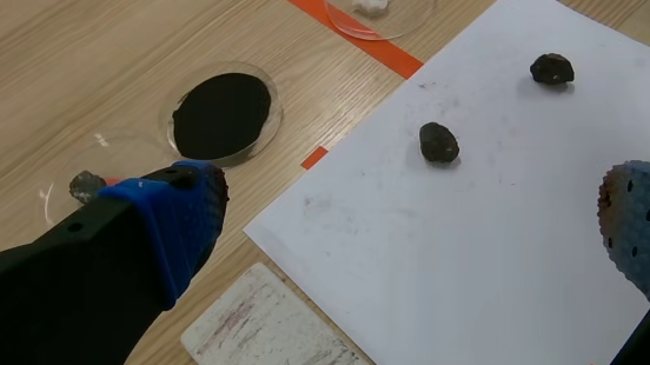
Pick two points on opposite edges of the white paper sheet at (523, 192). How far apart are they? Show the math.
Actual size ≈ 21.5 cm
Opposite edges: (409, 80), (644, 311)
Size in pixels = √((644 − 409)² + (311 − 80)²) = 330 px
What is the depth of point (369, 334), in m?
0.264
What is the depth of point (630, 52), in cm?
34.4
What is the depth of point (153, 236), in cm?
8.8
